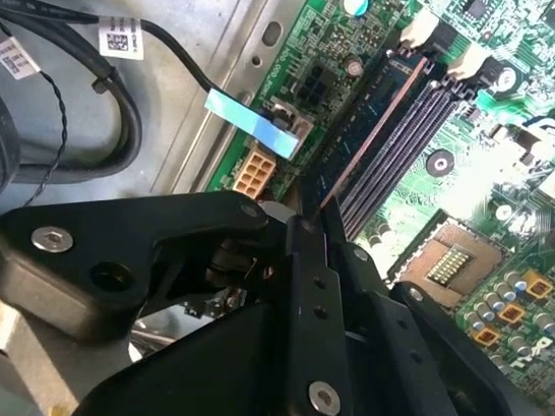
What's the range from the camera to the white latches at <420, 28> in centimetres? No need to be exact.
13
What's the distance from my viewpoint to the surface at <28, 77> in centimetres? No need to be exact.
16
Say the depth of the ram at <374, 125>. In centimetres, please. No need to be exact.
13
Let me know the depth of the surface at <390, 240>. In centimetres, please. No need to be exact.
18
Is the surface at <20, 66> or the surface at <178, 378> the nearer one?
surface at <178, 378>
